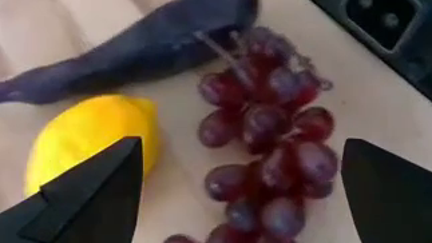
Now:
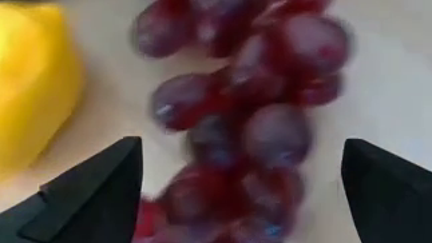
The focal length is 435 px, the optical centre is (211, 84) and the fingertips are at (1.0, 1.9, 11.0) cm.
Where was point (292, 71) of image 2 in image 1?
[298, 177]
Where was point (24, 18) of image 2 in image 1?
[132, 108]
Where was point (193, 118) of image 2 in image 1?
[231, 196]
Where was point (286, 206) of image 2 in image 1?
out of view
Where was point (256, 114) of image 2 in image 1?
[271, 201]
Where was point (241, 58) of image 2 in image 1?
[267, 162]
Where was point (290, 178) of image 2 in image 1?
out of view
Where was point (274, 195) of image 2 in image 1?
out of view
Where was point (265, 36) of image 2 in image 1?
[284, 151]
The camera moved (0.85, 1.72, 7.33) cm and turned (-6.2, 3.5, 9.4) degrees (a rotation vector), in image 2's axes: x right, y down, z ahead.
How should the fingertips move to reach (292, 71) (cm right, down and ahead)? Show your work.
Same point in image 1: (298, 177)
Lens distortion: small
Corrected for the turn = (298, 177) rotated by (6.2, -3.5, -9.4) degrees = (279, 115)
Parallax in y = 115 − 71 = 44 px
Pixels from centre = 115 − 84 = 31 px
Depth = (focal length × move down − pixels from centre × move ahead) ÷ parallax = (435 × 1.72 − 31 × 7.33) ÷ 44 = (748.2 − 227.23) ÷ 44 = 520.97 ÷ 44 = 11.8 cm
Right of the camera = (x − centre x) × depth ÷ focal length = (292 − 211) × 11.8 ÷ 435 = 2.2 cm
Down from the camera = (y − centre y) × depth ÷ focal length = (71 − 84) × 11.8 ÷ 435 = -0.4 cm
From the fingertips = (right, down, depth) − fingertips = (2.2, -0.4, 11.8) − (1.0, 1.9, 11.0) = (1.2, -2.3, 0.8) cm
Would closing now pinch that exact spot? no
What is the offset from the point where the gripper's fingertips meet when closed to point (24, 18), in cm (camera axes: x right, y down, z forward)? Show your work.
Same point in image 1: (132, 108)
Lens distortion: small
Corrected for the turn = (132, 108) rotated by (6.2, -3.5, -9.4) degrees = (106, 76)
Parallax in x = 106 − 24 = 82 px
Pixels from centre = 106 − 211 = -105 px
Depth = (focal length × move right − pixels from centre × move ahead) ÷ parallax = (435 × 0.85 − (-105) × 7.33) ÷ 82 = (369.75 − (-769.65)) ÷ 82 = 1139.4 ÷ 82 = 13.9 cm
Right of the camera = (x − centre x) × depth ÷ focal length = (24 − 211) × 13.9 ÷ 435 = -6.0 cm
Down from the camera = (y − centre y) × depth ÷ focal length = (18 − 84) × 13.9 ÷ 435 = -2.1 cm
From the fingertips = (right, down, depth) − fingertips = (-6.0, -2.1, 13.9) − (1.0, 1.9, 11.0) = (-7.0, -4.0, 2.9) cm
Would closing now pinch that exact spot? no
